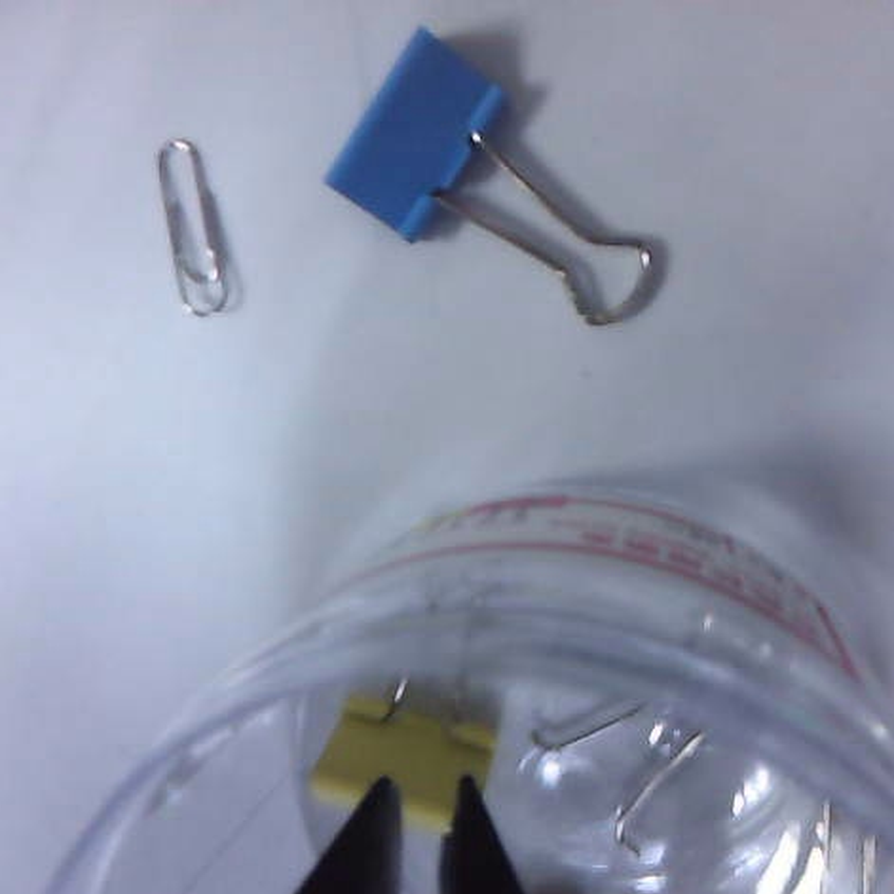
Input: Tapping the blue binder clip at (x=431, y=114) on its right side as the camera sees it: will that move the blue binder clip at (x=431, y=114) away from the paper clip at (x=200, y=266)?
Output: No
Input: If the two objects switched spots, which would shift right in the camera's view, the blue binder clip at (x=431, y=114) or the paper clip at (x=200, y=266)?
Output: The paper clip
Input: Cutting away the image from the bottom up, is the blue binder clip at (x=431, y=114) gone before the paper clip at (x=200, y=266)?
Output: No
